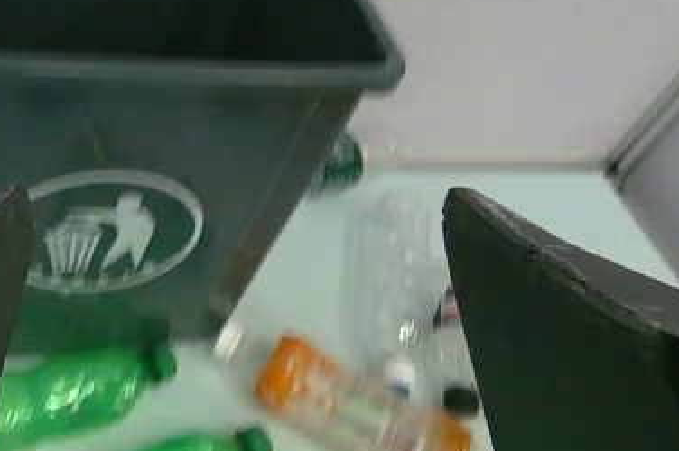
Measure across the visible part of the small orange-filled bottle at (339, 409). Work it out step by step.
True span ≈ 5.9 cm
Edges: (321, 441), (359, 375)
Span in pixels = √((359 - 321)² + (441 - 375)²) = 76 px
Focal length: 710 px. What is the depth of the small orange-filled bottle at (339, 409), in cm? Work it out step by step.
Depth = focal length × true span / span in pixels = 710 × 5.9 / 76 = 55.1 cm
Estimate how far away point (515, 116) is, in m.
0.883
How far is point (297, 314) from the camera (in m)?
0.672
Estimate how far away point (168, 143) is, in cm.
39.4
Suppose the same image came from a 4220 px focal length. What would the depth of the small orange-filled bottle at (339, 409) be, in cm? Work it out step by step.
Depth = focal length × true span / span in pixels = 4220 × 5.9 / 76 = 327.6 cm
